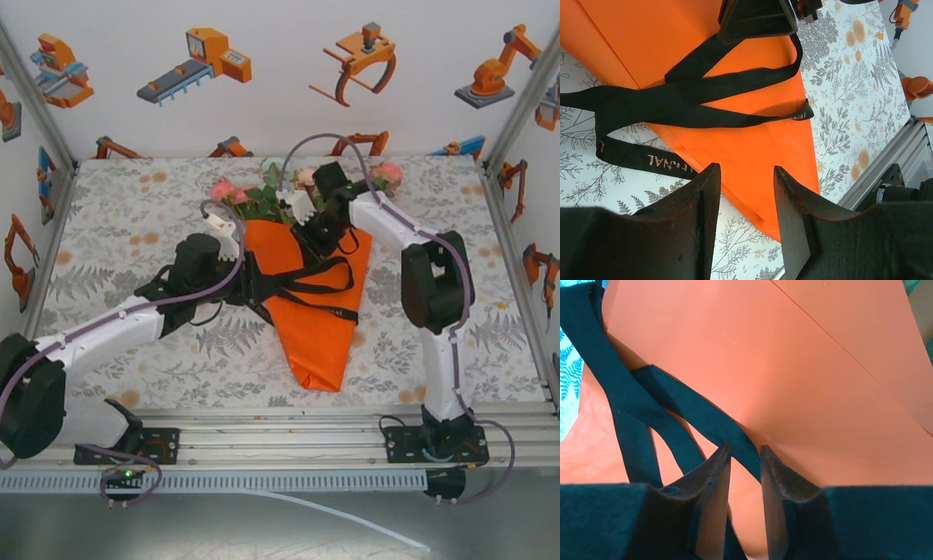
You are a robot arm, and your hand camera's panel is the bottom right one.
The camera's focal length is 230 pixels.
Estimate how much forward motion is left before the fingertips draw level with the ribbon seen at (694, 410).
Roughly 2.1 centimetres.

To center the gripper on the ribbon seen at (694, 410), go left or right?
Left.

